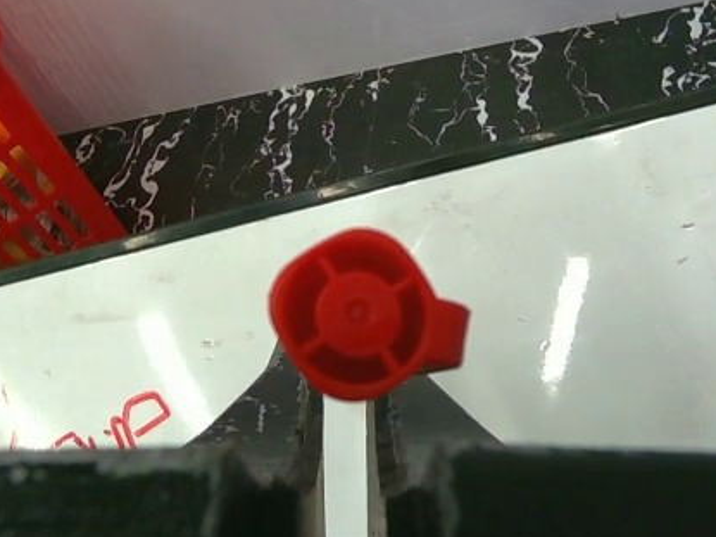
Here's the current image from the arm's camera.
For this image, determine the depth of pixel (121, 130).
69.6 cm.
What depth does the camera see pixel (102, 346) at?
22.9 cm.
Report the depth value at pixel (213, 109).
66.3 cm.
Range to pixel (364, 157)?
54.7 cm.
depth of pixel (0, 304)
23.3 cm.
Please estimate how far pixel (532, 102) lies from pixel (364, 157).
13.8 cm.
